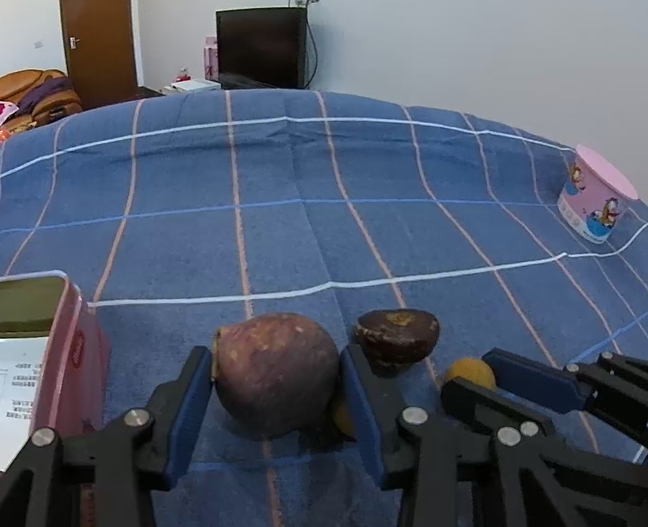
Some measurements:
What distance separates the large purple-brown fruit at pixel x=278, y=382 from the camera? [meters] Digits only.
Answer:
0.100
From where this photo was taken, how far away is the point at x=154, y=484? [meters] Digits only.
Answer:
0.057
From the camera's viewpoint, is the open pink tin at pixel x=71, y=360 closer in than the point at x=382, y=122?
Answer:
yep
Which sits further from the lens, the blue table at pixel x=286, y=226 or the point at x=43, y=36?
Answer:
point at x=43, y=36
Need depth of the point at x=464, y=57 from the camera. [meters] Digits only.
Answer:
0.908
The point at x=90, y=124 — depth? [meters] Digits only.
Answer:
0.235
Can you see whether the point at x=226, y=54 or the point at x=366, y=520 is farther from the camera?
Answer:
point at x=226, y=54
